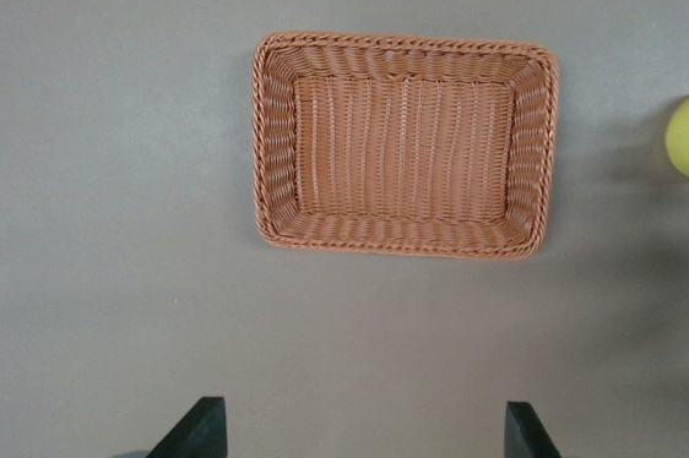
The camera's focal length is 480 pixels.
Side to side, the width of the brown basket seen at (x=407, y=145) is about 34.0 cm.
The camera is separated from the brown basket seen at (x=407, y=145) by 59.9 cm.
